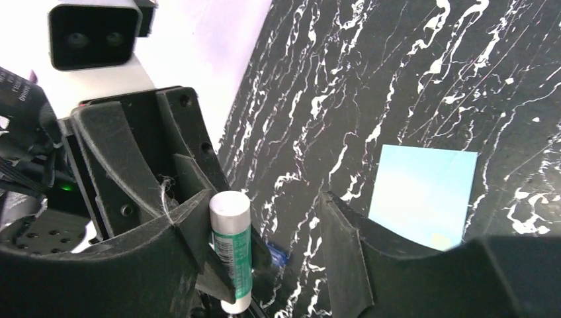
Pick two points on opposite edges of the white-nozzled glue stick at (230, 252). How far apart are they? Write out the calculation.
True size ≈ 1.7 cm
Opposite edges: (216, 253), (250, 252)
Size in pixels = √((250 − 216)² + (253 − 252)²) = 34 px
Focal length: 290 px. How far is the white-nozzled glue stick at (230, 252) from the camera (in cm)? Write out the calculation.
Depth = focal length × true size ÷ size in pixels = 290 × 1.7 ÷ 34 = 14.5 cm
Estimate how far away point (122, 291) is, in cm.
5.8
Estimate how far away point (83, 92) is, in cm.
15.9
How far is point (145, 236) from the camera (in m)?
0.084
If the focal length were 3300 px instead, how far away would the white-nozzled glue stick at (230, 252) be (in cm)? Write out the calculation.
Depth = focal length × true size ÷ size in pixels = 3300 × 1.7 ÷ 34 = 165.0 cm
